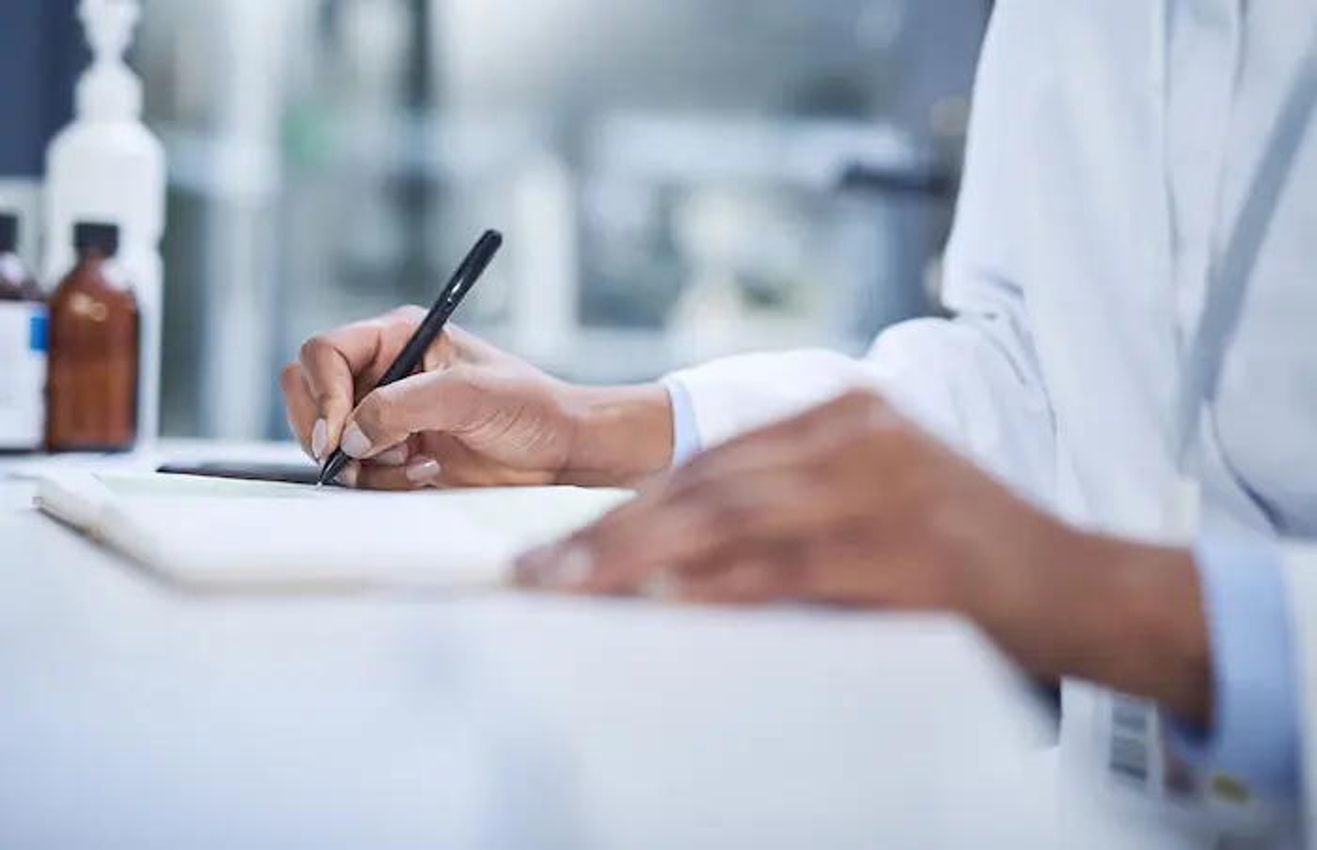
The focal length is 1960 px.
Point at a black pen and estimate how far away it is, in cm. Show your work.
Location: (428, 330)
Edge pixels: (318, 486), (497, 232)
Apparent size = √((497 − 318)² + (486 − 232)²) = 311 px
Actual size ≈ 15.0 cm
Distance = focal length × actual size ÷ apparent size = 1960 × 15.0 ÷ 311 = 94.5 cm
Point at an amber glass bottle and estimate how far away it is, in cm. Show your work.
Location: (93, 350)
Edge pixels: (89, 450), (98, 224)
Apparent size = √((98 − 89)² + (450 − 224)²) = 226 px
Actual size ≈ 13.7 cm
Distance = focal length × actual size ÷ apparent size = 1960 × 13.7 ÷ 226 = 118.8 cm
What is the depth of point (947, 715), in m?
0.51
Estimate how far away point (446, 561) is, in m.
0.58
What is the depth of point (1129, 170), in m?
0.91
